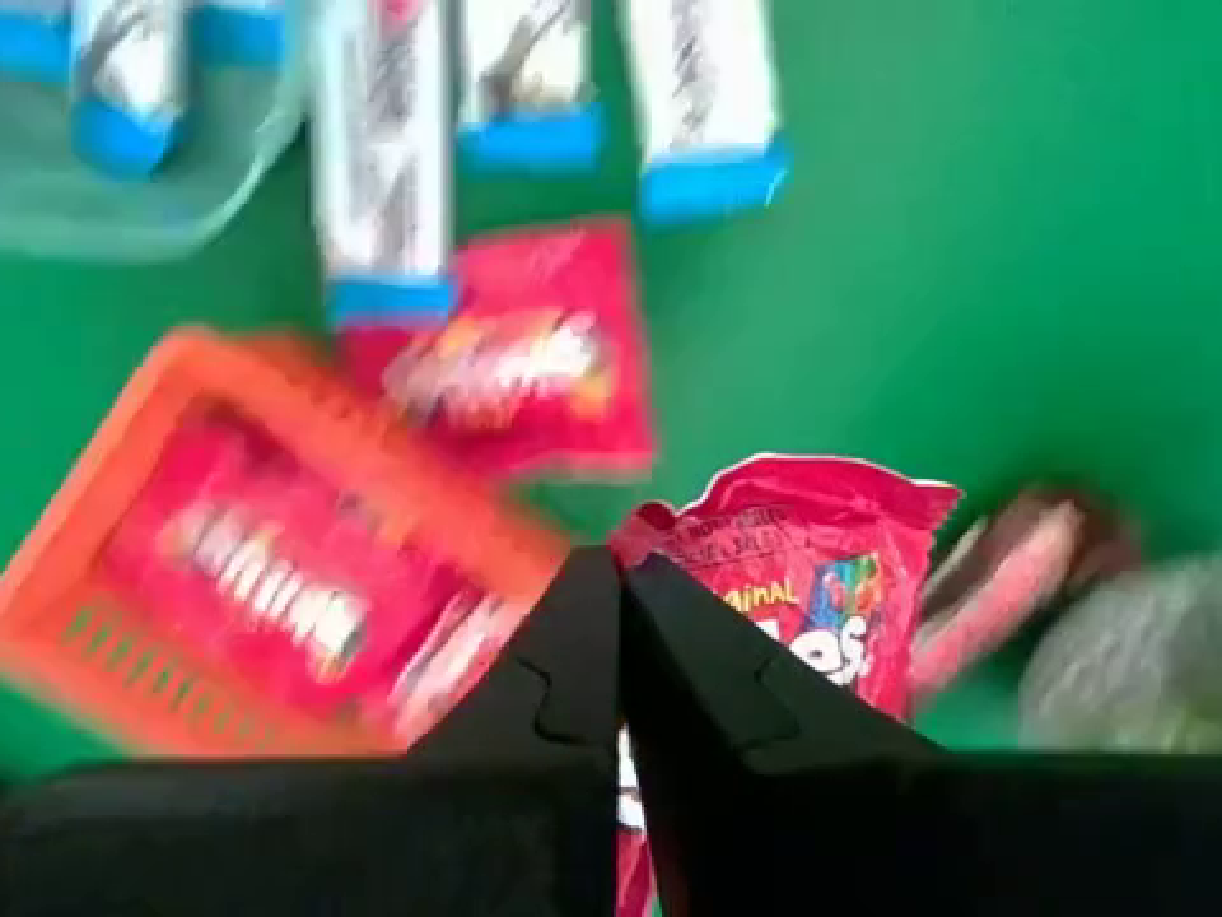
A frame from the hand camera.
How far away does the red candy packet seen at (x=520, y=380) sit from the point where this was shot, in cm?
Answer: 22.3 cm from the camera.
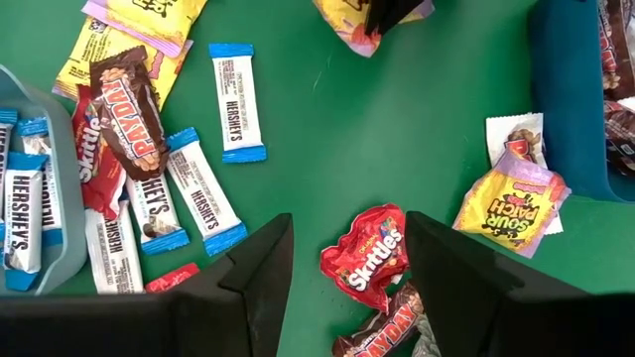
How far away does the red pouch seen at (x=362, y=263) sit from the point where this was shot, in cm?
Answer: 24.2 cm from the camera.
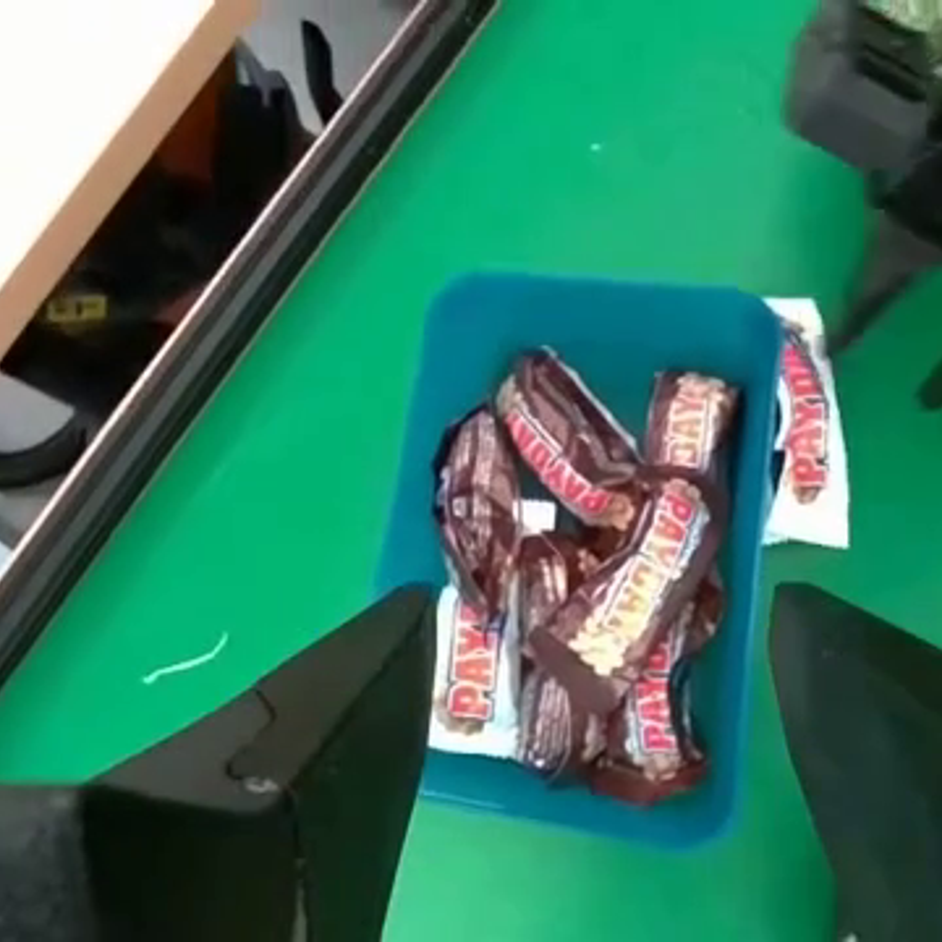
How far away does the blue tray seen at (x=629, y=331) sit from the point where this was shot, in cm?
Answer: 32.3 cm from the camera.
